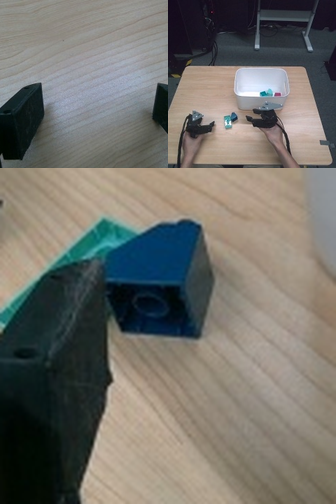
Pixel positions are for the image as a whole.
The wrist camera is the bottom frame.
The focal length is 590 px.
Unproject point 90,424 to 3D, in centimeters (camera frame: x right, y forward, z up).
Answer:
(-1.2, 9.2, -1.4)

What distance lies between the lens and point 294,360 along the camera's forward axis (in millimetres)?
202

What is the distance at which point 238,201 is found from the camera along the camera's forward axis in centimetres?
25.6

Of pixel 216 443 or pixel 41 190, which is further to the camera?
pixel 41 190

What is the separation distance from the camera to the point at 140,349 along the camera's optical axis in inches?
8.65

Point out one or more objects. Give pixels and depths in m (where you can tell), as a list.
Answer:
- green brick [106,236]
- blue brick [165,276]: 0.196 m

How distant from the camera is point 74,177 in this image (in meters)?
0.29

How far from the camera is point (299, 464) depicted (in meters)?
0.18

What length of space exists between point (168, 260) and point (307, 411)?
6.8 cm

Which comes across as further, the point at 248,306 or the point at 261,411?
the point at 248,306

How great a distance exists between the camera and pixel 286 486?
0.18 m

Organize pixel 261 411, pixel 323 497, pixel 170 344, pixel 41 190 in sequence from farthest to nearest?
pixel 41 190, pixel 170 344, pixel 261 411, pixel 323 497

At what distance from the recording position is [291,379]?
0.20 m

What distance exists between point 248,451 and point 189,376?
3.6cm

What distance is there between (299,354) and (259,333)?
17 mm

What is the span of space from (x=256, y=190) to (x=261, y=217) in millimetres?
18

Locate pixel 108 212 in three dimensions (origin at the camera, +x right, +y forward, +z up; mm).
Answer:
(-27, 270, 58)

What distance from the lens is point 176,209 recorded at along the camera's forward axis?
0.859 ft
